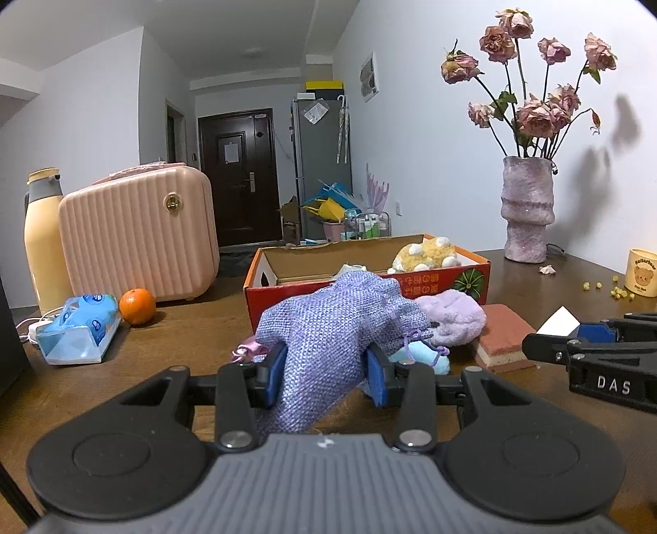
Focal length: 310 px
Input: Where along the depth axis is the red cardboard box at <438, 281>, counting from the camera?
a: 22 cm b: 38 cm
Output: b
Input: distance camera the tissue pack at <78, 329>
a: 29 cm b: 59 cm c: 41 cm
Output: a
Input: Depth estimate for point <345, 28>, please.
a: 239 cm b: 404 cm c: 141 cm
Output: a
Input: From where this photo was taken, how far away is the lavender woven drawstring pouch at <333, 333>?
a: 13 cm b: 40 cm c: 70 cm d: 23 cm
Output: a
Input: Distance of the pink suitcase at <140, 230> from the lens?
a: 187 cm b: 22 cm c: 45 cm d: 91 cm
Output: c
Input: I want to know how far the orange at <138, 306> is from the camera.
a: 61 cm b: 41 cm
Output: b
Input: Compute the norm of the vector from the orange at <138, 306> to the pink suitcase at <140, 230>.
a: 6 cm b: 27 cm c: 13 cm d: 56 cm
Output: c
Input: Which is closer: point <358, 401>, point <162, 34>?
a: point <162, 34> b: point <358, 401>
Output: b
